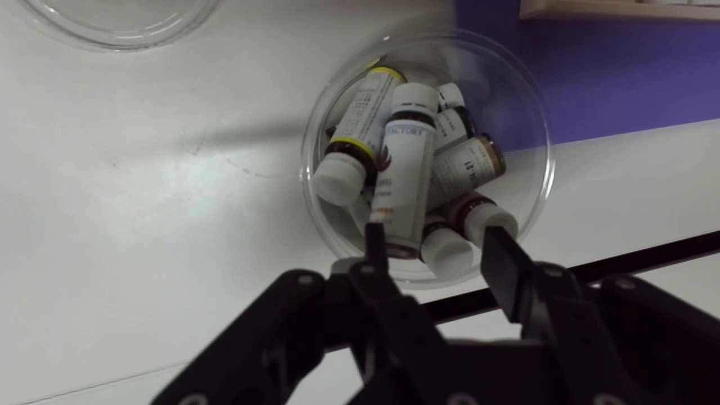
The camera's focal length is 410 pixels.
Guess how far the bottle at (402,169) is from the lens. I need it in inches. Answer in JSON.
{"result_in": 7.1}
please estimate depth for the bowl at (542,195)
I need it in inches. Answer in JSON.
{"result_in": 10.9}
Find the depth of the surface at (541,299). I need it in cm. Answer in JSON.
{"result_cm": 10.7}
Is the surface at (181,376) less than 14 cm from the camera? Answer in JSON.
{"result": true}
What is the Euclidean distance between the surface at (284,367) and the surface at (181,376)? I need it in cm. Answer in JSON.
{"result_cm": 2.5}
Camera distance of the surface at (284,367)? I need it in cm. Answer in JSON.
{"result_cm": 10.0}
